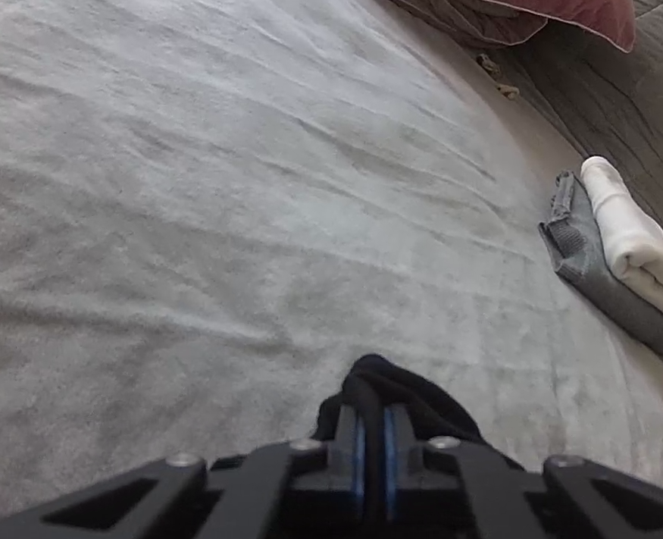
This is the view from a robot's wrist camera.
Prompt: What distance separates the surface at (221,413) from the camera in cm?
Response: around 17.9cm

Prompt: am i right that the surface at (19,360) is further from camera than the surface at (648,368)
Response: no

Prompt: How far is the surface at (616,113) from me, looking through this camera in cm?
Response: around 91.8cm

Prompt: I want to know how far the folded white garment at pixel (649,242) is from the surface at (648,368). (in cm)
Response: around 12.6cm

Prompt: What's the camera's distance to the surface at (590,53) in cm?
Response: around 97.1cm

